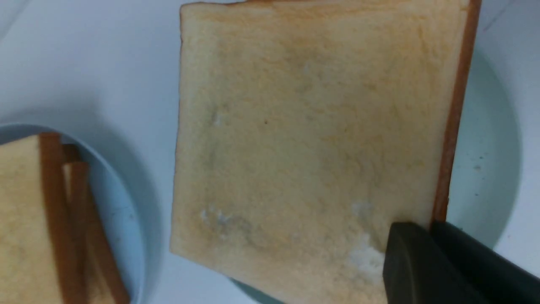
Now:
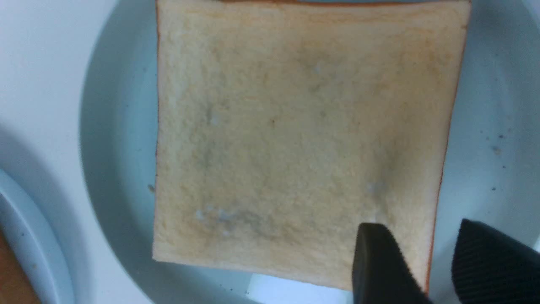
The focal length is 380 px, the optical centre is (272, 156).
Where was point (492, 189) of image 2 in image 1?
[476, 195]
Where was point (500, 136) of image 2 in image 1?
[480, 157]
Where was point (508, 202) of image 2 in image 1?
[486, 205]
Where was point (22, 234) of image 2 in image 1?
[111, 213]
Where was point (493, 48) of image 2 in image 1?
[476, 97]
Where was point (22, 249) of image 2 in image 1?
[110, 225]
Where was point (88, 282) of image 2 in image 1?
[156, 257]
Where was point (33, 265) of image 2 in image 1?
[117, 238]
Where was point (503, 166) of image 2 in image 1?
[482, 179]
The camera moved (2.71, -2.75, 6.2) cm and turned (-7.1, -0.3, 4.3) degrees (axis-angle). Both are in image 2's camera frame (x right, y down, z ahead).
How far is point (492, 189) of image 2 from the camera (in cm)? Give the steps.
In image 1: (476, 195)
Lens distortion: small
Corrected for the turn = (476, 195) rotated by (7.1, 0.3, -4.3) degrees = (479, 132)
Disparity in y = 132 - 189 = -57 px
Pixels from centre = 132 - 156 = -24 px
Depth = (focal length * move down - pixels from centre * move ahead) / disparity = (380 * (-2.75) - (-24) * 6.2) / (-57) = (-1045 - (-148.8)) / (-57) = -896.2 / (-57) = 15.7 cm
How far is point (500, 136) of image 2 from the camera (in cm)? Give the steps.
In image 1: (480, 157)
Lens distortion: small
Corrected for the turn = (480, 157) rotated by (7.1, 0.3, -4.3) degrees = (482, 94)
Disparity in y = 94 - 136 = -42 px
Pixels from centre = 94 - 156 = -62 px
Depth = (focal length * move down - pixels from centre * move ahead) / disparity = (380 * (-2.75) - (-62) * 6.2) / (-42) = (-1045 - (-384.4)) / (-42) = -660.6 / (-42) = 15.7 cm
